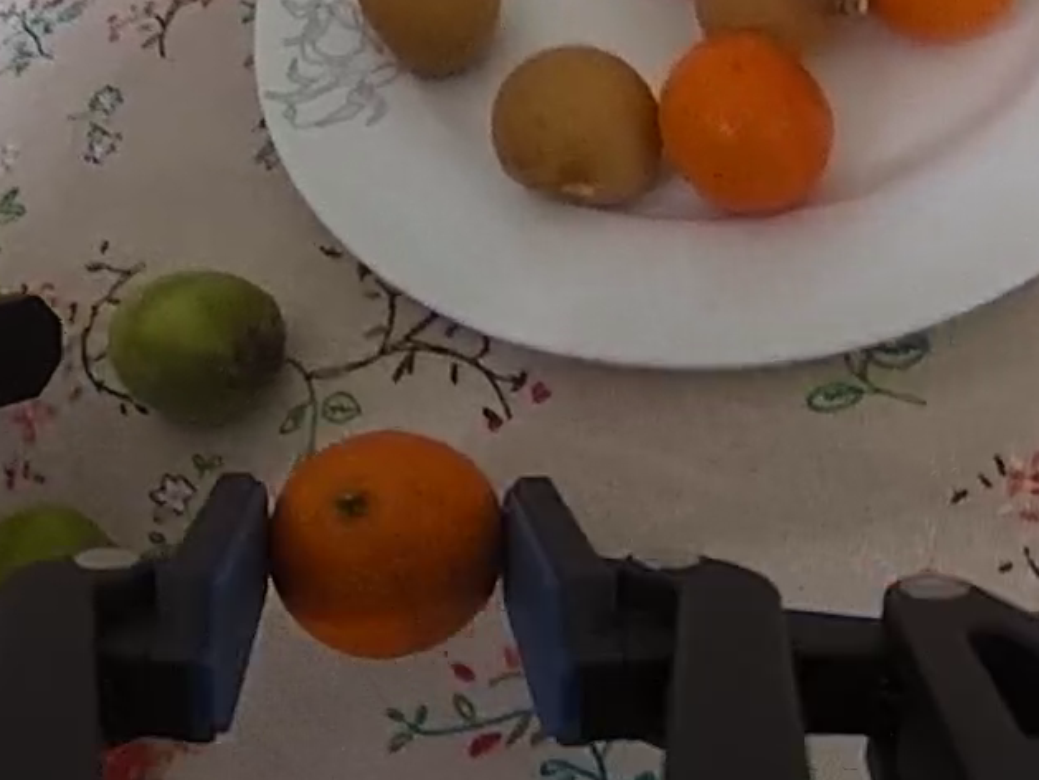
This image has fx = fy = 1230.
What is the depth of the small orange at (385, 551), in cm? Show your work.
Actual size ≈ 2.6 cm
Endpoints: (385, 430), (385, 660)
Size in the image = 660 - 430 = 230 px
Depth = focal length · actual size / size in the image = 1230 · 2.6 / 230 = 13.9 cm
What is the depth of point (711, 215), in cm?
20.3
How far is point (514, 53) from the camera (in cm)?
24.4
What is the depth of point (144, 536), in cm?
22.2
